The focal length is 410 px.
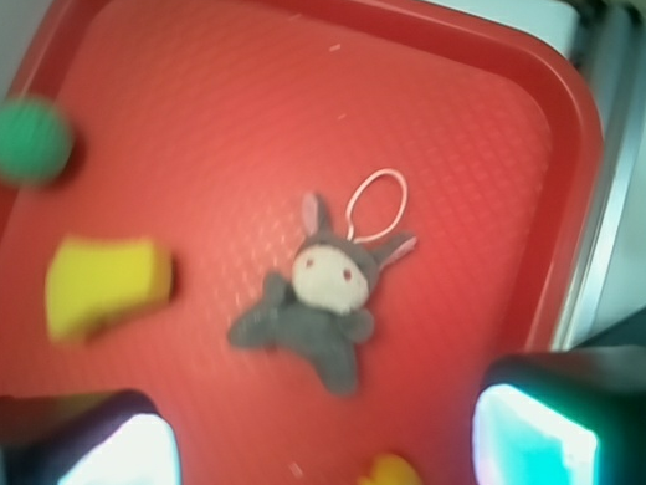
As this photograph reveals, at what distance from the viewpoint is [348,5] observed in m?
0.212

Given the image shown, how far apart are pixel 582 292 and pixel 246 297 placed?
0.162 meters

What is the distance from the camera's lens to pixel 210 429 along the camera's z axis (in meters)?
0.195

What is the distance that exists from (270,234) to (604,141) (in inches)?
6.82

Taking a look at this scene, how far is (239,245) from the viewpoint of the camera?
8.19 inches

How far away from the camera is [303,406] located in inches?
7.64

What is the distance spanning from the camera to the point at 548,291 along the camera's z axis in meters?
0.181

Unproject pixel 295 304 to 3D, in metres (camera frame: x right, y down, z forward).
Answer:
(-0.012, 0.026, 0.171)

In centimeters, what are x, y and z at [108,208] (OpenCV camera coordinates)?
(-11.3, -1.8, 21.6)

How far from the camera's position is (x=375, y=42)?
0.720 feet

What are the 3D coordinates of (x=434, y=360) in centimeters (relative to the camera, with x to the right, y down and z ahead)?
(5.4, 5.6, 19.3)

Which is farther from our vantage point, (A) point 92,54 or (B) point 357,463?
(A) point 92,54

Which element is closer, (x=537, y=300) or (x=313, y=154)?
(x=537, y=300)

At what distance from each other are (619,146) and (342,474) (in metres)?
0.213

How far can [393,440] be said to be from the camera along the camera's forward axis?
18.9cm

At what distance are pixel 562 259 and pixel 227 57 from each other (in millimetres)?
197

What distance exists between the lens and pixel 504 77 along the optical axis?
0.694ft

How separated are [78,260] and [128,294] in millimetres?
29

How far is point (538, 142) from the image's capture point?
0.207m

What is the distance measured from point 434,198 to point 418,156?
0.023 metres

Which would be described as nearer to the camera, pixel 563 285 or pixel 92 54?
pixel 563 285
